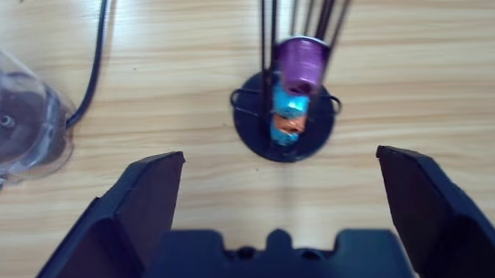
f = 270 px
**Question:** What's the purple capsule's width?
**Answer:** approximately 0.027m

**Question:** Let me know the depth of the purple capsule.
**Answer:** approximately 0.156m

